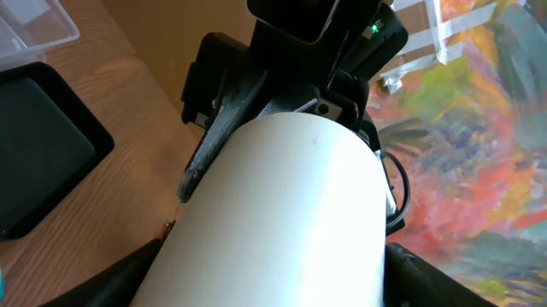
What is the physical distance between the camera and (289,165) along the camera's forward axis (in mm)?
81

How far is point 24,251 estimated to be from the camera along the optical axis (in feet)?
1.22

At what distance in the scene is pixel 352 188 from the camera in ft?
0.28

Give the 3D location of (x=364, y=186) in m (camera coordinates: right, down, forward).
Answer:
(0.029, 0.011, 0.090)

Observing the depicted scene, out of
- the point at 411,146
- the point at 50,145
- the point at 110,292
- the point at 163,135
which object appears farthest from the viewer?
the point at 411,146

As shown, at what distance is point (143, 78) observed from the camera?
2.691 ft

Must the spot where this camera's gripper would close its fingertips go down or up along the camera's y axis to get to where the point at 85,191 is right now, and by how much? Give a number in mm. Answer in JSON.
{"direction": "down", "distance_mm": 33}

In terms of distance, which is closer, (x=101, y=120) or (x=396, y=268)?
(x=396, y=268)

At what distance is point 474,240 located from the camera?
40.98 inches

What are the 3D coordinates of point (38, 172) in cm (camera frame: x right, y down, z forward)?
(-36.6, 2.9, 42.7)

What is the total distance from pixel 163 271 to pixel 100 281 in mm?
14

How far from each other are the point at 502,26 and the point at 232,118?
3.151 feet

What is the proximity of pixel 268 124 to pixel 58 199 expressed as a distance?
48.4 cm

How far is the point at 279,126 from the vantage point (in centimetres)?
9.6

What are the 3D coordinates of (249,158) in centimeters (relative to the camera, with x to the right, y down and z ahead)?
(-0.8, 0.1, 8.6)

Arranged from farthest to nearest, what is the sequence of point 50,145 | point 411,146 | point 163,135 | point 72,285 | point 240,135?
point 411,146
point 163,135
point 50,145
point 72,285
point 240,135

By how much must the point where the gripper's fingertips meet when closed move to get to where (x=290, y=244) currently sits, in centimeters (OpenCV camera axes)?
(0.5, -1.3, -3.2)

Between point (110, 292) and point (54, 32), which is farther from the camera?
point (54, 32)

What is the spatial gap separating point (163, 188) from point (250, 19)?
0.53 metres

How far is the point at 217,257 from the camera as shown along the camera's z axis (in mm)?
62

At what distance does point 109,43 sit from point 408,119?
901mm

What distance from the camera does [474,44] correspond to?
0.78m

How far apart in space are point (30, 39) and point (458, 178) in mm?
1194

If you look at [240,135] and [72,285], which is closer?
[240,135]

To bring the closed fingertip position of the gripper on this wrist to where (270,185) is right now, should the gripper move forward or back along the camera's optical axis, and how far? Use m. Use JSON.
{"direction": "back", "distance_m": 0.020}

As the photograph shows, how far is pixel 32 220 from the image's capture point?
0.39 meters

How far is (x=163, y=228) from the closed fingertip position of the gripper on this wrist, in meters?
0.62
